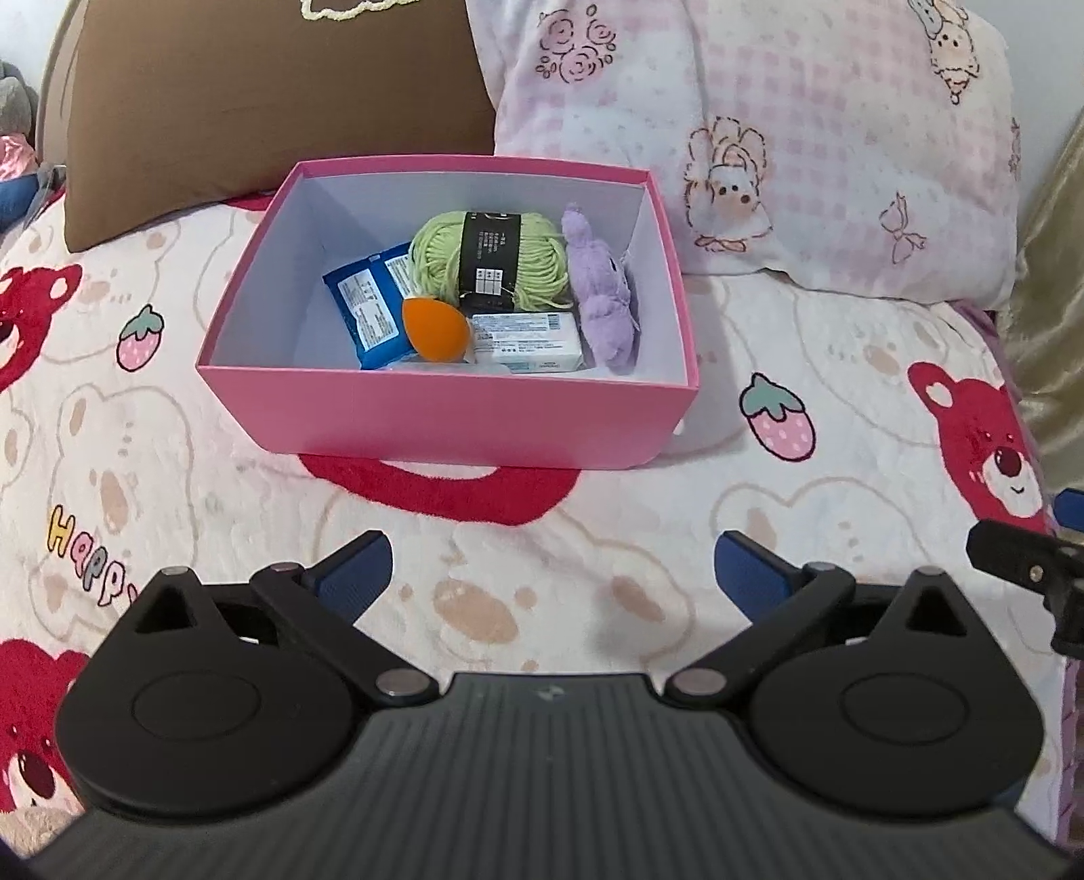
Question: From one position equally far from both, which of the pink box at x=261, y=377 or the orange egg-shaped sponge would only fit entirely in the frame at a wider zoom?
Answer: the pink box

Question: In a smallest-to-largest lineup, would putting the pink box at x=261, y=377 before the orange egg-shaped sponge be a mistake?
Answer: yes

